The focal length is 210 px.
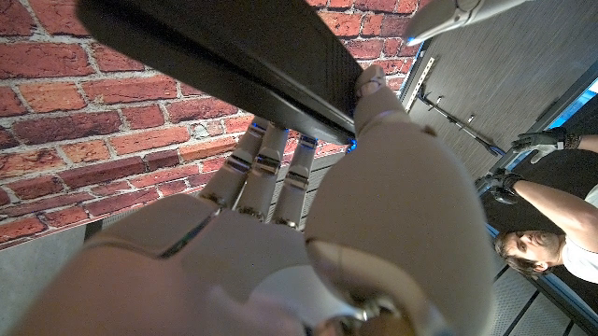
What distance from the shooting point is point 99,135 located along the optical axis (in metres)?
0.528

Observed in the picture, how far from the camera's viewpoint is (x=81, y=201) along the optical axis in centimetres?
60.7

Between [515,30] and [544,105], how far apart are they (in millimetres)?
446

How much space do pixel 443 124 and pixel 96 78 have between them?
204.0cm

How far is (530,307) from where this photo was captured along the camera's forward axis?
129.6 centimetres

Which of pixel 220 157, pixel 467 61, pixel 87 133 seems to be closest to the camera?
pixel 87 133

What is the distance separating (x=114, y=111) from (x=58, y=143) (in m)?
0.142

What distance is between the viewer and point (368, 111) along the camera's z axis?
0.093 metres

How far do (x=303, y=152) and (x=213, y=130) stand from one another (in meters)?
0.620

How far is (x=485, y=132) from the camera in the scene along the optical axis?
1.465m

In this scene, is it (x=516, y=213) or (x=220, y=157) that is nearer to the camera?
(x=220, y=157)

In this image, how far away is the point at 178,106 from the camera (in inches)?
22.62

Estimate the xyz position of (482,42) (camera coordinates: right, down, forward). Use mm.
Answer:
(1190, -813, 1377)

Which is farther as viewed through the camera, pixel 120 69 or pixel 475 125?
pixel 475 125

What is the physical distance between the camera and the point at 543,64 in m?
1.169

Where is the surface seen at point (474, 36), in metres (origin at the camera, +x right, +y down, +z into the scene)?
(1.163, -0.868, 1.411)

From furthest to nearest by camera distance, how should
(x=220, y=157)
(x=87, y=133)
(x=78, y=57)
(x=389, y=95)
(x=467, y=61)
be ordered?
(x=467, y=61), (x=220, y=157), (x=87, y=133), (x=78, y=57), (x=389, y=95)

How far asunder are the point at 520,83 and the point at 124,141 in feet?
6.511

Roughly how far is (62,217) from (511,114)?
2215mm

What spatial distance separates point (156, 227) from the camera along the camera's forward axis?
0.060 meters

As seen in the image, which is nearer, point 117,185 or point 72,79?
point 72,79

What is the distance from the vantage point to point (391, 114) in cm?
8.7

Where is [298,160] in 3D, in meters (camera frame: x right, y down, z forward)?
(-0.003, -0.009, 0.135)
